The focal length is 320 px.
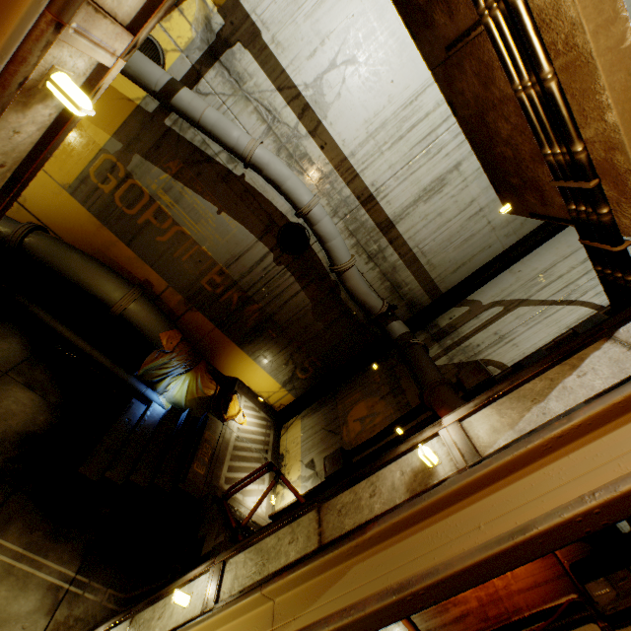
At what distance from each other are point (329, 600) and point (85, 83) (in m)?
3.78

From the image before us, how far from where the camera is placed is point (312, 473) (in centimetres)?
745

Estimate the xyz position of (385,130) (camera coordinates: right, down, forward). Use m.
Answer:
(1.59, -4.16, 7.10)

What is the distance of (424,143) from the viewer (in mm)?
7234

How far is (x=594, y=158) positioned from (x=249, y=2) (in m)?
6.98

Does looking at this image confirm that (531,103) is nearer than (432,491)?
No

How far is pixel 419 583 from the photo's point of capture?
1965mm

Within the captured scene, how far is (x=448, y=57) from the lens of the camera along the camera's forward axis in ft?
10.2

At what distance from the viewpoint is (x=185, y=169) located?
7242mm

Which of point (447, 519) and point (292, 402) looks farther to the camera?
point (292, 402)

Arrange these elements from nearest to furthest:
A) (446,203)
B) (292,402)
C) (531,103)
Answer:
(531,103), (446,203), (292,402)

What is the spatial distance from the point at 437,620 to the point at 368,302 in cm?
544

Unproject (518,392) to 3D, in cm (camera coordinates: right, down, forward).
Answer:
(172, 66, 268)

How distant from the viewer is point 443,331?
26.2 ft

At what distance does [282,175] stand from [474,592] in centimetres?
720

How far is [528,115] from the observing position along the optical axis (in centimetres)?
262

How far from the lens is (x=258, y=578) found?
10.1ft

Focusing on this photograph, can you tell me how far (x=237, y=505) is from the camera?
260 inches

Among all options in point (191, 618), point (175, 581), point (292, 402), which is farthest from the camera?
point (292, 402)

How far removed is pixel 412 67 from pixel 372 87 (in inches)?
35.5

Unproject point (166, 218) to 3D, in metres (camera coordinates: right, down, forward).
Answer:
(-3.63, -2.36, 7.66)

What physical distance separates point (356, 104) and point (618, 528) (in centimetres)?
815

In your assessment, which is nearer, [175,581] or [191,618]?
[191,618]
